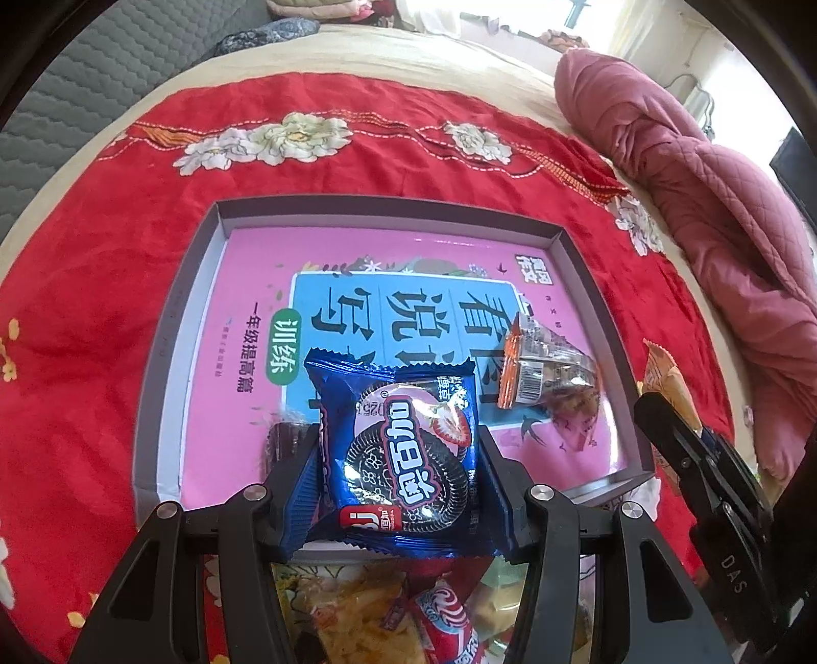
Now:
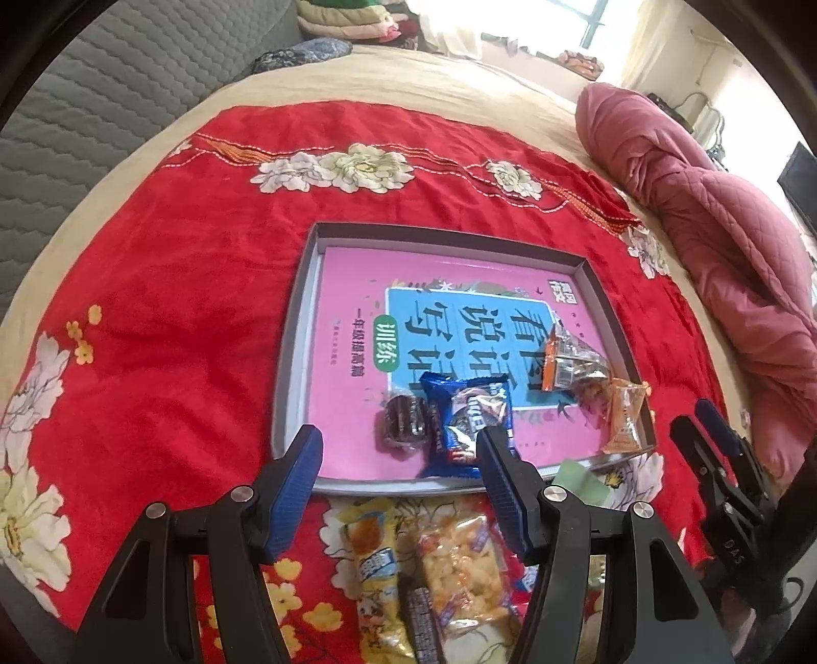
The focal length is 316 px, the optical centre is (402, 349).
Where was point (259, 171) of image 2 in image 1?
[184, 153]
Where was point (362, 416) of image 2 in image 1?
[245, 445]
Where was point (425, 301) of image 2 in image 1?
[342, 288]
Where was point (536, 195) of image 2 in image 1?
[505, 159]
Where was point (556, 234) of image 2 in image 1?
[527, 201]
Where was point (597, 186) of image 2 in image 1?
[579, 152]
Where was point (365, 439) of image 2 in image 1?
[248, 475]
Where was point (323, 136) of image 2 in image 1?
[261, 109]
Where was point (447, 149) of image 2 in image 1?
[399, 113]
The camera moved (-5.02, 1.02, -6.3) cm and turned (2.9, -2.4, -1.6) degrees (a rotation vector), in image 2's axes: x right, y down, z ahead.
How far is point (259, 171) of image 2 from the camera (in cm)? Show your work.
Same point in image 1: (184, 153)
Lens distortion: too large to triangulate
Depth ≈ 33.2 cm
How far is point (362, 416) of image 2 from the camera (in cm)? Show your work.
Same point in image 1: (245, 445)
Lens distortion: too large to triangulate
Depth ≈ 21.2 cm
